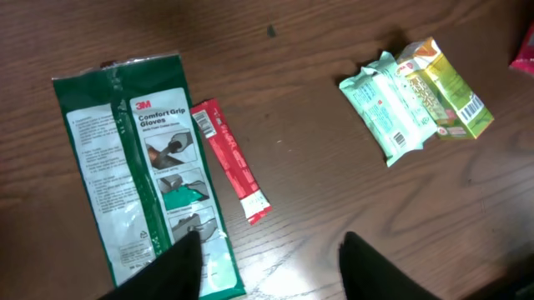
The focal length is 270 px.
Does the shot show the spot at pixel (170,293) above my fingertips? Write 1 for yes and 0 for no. 0
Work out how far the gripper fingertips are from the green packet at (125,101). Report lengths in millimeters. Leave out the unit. 276
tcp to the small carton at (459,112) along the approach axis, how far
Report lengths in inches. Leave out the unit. 9.4
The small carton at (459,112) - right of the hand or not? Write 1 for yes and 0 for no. 1
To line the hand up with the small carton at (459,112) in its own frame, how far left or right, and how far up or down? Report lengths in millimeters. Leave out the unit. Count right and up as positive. (227, -28)
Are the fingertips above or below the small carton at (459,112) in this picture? below
